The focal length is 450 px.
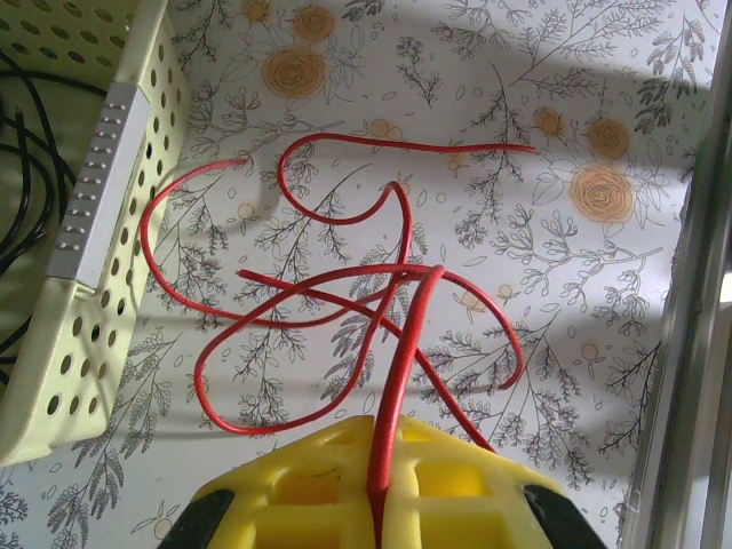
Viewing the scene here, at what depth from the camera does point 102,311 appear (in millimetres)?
179

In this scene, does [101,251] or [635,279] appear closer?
[101,251]

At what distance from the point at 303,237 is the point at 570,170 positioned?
0.541 feet

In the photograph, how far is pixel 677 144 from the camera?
0.917ft

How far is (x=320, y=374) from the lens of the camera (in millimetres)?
225

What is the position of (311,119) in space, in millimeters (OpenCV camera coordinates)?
(-35, -93, 267)

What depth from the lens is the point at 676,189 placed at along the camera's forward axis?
270 millimetres

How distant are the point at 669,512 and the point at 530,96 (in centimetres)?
24.4

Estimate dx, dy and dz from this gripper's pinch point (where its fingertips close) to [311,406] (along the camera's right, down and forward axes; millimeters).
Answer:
(-31, 31, 127)

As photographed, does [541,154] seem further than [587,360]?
Yes

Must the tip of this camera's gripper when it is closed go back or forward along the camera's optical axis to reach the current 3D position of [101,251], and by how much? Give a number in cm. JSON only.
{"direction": "forward", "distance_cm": 6.5}

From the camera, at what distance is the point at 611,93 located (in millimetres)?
287

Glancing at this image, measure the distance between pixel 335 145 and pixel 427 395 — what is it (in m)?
0.150

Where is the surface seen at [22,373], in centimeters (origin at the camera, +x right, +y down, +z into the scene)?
(-10.8, 3.0, 13.7)

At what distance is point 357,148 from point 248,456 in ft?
0.581

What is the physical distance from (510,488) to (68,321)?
147mm

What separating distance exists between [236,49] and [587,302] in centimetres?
25.9

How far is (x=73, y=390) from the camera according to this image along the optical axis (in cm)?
16.2

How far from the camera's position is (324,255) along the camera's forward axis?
0.243 m

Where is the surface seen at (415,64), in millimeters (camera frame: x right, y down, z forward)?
(29, -135, 283)

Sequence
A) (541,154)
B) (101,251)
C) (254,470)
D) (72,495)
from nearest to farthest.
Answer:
1. (254,470)
2. (101,251)
3. (72,495)
4. (541,154)

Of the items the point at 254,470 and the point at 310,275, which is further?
the point at 310,275

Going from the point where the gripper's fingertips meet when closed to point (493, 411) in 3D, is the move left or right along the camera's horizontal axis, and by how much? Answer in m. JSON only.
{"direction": "right", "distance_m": 0.061}

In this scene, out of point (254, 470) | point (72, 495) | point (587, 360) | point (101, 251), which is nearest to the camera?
point (254, 470)

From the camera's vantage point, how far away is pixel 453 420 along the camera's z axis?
0.732 feet

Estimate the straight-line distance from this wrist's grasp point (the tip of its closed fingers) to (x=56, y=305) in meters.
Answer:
0.118

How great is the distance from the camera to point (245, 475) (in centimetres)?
6.8
